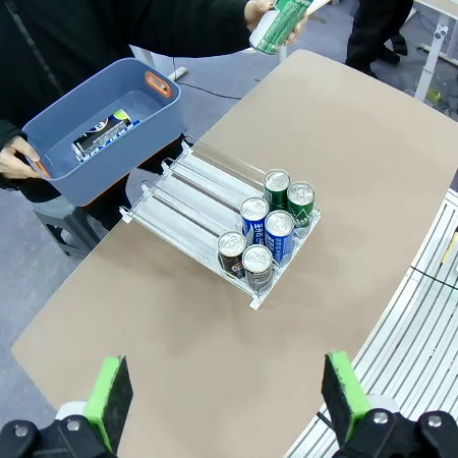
- the dark can near (231, 244) depth from viewpoint: 64.1 centimeters
- the grey stool near (59, 216) depth from viewpoint: 144.8 centimeters
- the blue can near (279, 223) depth from viewpoint: 62.7 centimeters
- measured distance the grey stool near (59, 216) to the dark can near (231, 244): 108.9 centimeters
- the blue can near (279, 223) width estimate: 4.6 centimeters
